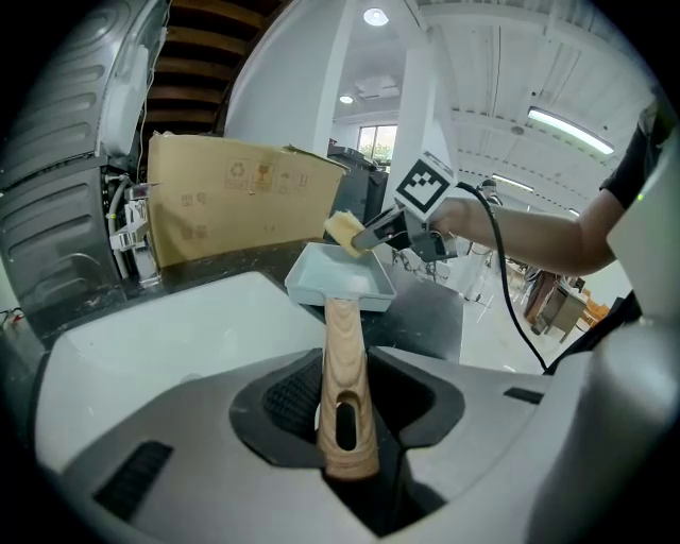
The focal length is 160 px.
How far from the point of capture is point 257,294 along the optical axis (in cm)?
26.0

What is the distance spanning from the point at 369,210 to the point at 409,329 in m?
1.449

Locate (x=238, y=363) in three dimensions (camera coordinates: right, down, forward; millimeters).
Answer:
(-110, 100, 141)

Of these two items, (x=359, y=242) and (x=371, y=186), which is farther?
(x=371, y=186)

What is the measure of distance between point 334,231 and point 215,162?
296mm

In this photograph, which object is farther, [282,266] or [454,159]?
[454,159]

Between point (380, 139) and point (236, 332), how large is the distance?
573.4cm

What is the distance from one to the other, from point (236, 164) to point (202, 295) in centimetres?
28.3

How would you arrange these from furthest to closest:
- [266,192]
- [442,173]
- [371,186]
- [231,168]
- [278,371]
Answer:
[371,186]
[266,192]
[231,168]
[442,173]
[278,371]

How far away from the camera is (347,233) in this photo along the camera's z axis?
0.299 m

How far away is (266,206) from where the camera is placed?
38.6 centimetres

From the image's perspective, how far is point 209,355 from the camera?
0.455 ft

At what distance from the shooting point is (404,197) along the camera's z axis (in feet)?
0.641

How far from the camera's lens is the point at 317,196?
49.4 centimetres

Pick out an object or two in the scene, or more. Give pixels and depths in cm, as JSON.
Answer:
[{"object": "pan", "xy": [340, 279], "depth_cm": 31.6}]

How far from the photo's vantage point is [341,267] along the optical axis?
37.1 cm

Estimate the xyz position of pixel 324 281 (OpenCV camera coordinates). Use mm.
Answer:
(-31, 19, 300)

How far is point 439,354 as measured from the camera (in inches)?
6.87
